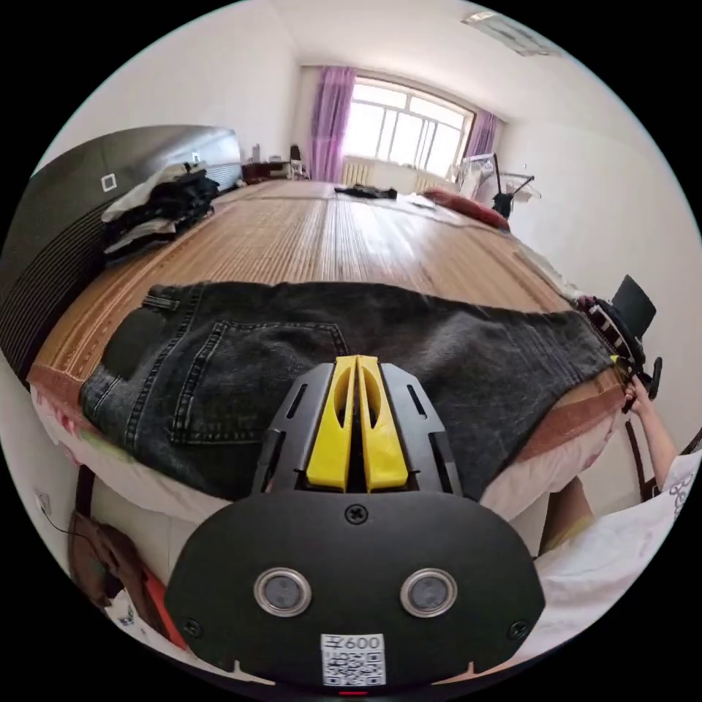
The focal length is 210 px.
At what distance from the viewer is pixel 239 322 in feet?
1.092

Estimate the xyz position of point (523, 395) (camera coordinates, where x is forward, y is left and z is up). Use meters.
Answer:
(0.358, -0.371, -0.083)

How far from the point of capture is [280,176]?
6.829 feet

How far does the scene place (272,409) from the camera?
0.257 meters

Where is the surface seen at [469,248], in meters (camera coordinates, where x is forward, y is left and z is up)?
(0.990, -0.666, 0.628)

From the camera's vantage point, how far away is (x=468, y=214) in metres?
1.661

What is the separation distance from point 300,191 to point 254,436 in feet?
6.140

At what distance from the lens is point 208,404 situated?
239 mm

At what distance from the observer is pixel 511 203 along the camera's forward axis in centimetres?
257.6

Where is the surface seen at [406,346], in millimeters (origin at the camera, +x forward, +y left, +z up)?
(380, -98, 19)

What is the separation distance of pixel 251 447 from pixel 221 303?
280 millimetres

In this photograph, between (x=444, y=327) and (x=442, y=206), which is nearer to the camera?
(x=444, y=327)

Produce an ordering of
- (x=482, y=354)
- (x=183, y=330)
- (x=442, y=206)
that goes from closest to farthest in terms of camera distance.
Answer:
1. (x=183, y=330)
2. (x=482, y=354)
3. (x=442, y=206)

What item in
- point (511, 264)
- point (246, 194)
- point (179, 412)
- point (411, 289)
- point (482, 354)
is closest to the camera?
point (179, 412)

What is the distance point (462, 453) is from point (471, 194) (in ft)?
17.108

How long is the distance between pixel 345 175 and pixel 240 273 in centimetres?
557.8

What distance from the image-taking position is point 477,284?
2.246ft

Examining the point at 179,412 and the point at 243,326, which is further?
the point at 243,326

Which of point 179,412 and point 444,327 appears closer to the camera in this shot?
point 179,412

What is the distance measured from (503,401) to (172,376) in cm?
58.0

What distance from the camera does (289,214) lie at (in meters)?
0.889

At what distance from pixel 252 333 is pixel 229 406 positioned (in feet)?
0.436

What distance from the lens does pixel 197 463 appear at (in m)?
0.201
